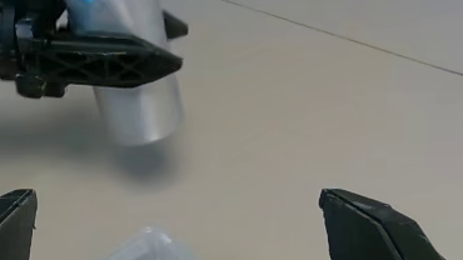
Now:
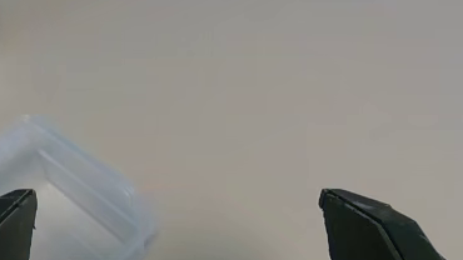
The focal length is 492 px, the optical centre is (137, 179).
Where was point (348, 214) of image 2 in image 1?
on the gripper
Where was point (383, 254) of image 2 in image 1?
on the gripper
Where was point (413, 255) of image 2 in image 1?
on the gripper
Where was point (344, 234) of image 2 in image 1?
on the gripper
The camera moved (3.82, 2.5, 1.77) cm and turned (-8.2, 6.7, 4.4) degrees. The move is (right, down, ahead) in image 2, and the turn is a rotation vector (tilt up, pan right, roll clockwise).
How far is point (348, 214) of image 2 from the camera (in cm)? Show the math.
In image 1: it moves with the camera, so can't triangulate
Estimated depth ~ 11.0 cm
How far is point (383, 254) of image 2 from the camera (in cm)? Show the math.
In image 1: it moves with the camera, so can't triangulate
Estimated depth ~ 9.5 cm
